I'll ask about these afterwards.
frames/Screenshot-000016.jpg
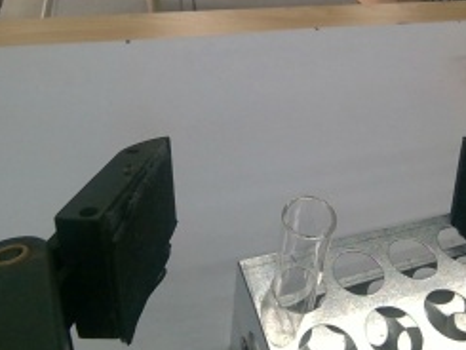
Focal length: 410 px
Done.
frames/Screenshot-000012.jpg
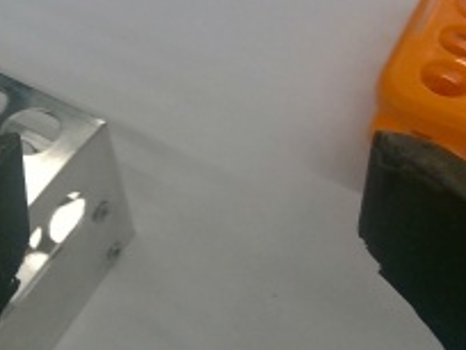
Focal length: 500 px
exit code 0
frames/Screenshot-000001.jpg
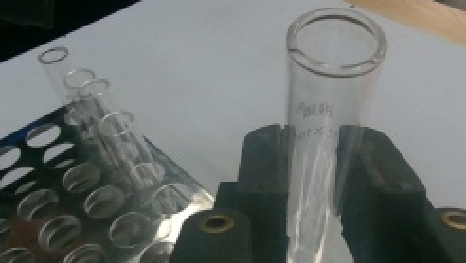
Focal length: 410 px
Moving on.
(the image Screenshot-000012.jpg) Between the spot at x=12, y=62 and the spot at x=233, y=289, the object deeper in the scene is the spot at x=12, y=62.
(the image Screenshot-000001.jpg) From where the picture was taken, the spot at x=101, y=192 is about 20.9 cm away.
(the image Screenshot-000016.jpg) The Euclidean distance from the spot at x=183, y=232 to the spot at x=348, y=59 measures 25.8 cm.
